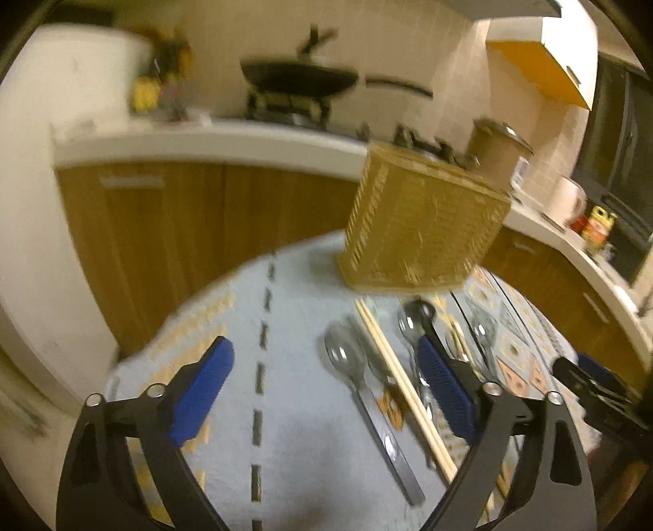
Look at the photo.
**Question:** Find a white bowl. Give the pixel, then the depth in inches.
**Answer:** No white bowl in view.

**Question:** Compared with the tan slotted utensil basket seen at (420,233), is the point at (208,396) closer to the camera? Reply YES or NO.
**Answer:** YES.

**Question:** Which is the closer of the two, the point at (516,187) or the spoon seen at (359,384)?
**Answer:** spoon seen at (359,384)

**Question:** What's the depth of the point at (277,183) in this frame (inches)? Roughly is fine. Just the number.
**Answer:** 15

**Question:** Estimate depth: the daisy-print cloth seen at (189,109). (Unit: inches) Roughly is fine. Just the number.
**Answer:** Can't see any daisy-print cloth.

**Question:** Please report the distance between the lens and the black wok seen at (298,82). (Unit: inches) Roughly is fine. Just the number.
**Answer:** 17

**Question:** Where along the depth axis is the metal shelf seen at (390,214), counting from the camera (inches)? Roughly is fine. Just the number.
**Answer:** Not found.

